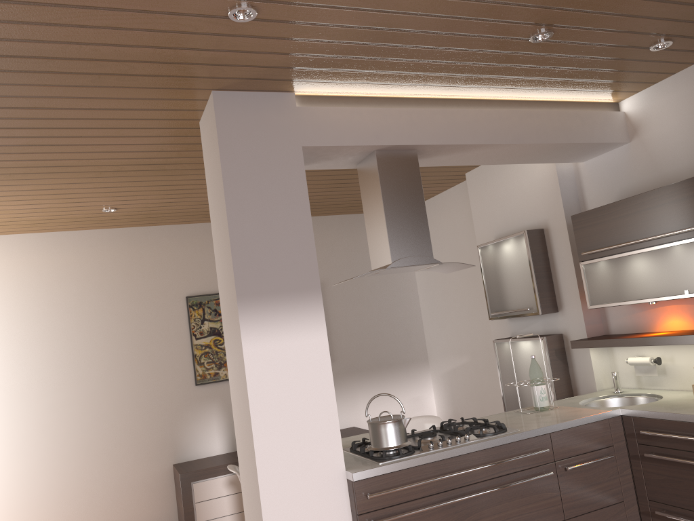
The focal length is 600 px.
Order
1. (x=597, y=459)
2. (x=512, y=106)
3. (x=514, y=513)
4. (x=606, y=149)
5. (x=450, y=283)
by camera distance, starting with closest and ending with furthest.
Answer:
1. (x=514, y=513)
2. (x=597, y=459)
3. (x=512, y=106)
4. (x=606, y=149)
5. (x=450, y=283)

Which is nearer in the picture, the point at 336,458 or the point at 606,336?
the point at 336,458

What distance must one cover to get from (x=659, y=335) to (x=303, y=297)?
2.06 metres

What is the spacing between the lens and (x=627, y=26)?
2706 millimetres

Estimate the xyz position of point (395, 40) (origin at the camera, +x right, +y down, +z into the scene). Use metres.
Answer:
(0.20, -0.93, 2.53)

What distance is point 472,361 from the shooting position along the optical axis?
553cm

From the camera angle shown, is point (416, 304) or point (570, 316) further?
point (416, 304)

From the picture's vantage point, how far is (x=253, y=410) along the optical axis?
8.56ft

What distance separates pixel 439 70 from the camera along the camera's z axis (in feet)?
9.54

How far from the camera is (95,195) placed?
13.8 feet

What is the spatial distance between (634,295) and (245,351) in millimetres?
2235

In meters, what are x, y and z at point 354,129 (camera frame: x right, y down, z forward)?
(0.04, -0.66, 3.01)

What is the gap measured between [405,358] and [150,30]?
15.0ft

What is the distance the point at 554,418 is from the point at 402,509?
105 centimetres

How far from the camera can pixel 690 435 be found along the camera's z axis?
2.88 meters

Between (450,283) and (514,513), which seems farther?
(450,283)

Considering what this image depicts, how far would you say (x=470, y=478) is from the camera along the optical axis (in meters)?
2.86

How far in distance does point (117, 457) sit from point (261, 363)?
307 centimetres

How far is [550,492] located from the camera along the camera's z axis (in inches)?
119

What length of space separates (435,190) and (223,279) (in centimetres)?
315

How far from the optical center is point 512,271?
4.40 meters

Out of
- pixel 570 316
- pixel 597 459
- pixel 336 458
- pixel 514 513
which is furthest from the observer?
pixel 570 316

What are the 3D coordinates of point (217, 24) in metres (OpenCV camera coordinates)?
(-0.48, -0.87, 2.21)
